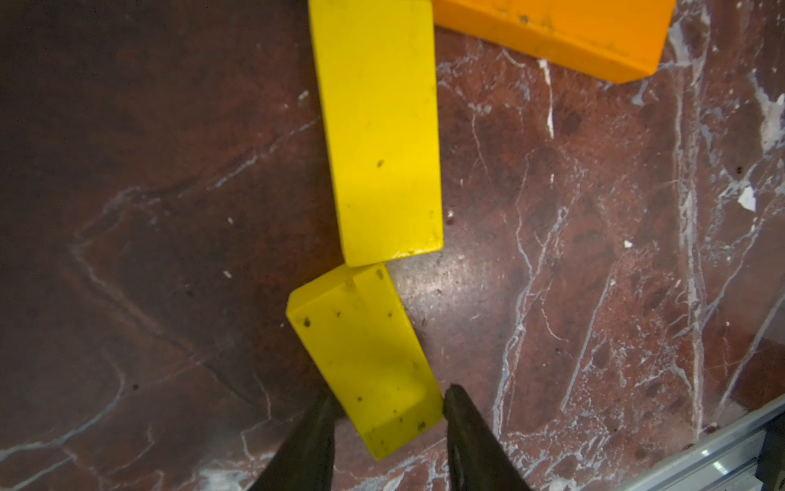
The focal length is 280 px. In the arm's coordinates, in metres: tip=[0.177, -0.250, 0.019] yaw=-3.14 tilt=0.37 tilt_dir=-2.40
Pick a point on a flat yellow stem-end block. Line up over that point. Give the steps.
Flat yellow stem-end block: at (365, 361)
Where the gripper would land: (391, 399)
Error right in the image ≈ -0.010 m
Error up in the image ≈ 0.019 m
Image right, in the arm's axes = (cos(yaw), sin(yaw)) = (cos(-3.14), sin(-3.14)) = (-1.000, -0.002)
Image up, in the arm's axes = (-sin(yaw), cos(yaw)) = (0.002, -1.000)
Move = error right * image right + error up * image up = -0.010 * (-1.000, -0.002) + 0.019 * (0.002, -1.000) = (0.010, -0.019) m
New position = tip + move = (0.177, -0.250) + (0.010, -0.019) = (0.187, -0.269) m
Length of the move = sqrt(0.010^2 + (-0.019)^2) = 0.021 m
Already lined up (within 0.02 m)? 0.021 >= 0.02, so no
